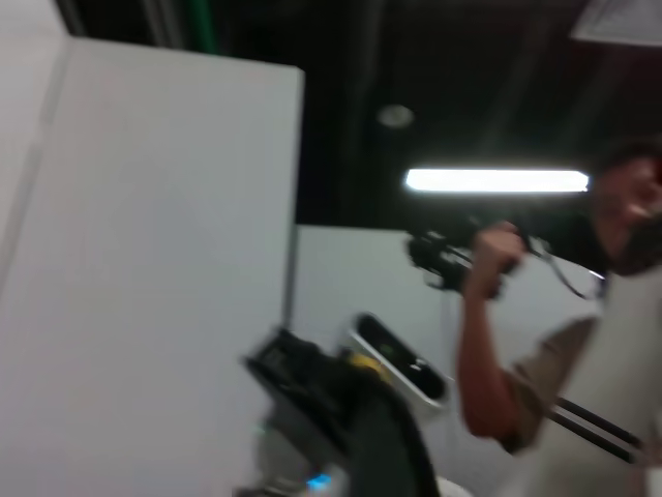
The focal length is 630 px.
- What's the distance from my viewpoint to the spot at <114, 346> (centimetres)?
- It's 85cm away.
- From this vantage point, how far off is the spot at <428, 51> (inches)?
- Around 144in.
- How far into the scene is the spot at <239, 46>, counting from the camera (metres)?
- 3.45m.
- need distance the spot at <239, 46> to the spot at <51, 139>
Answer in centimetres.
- ~267cm
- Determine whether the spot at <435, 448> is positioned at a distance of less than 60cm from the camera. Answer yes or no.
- No
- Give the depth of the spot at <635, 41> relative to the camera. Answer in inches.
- The camera is 132in from the spot at <635, 41>.
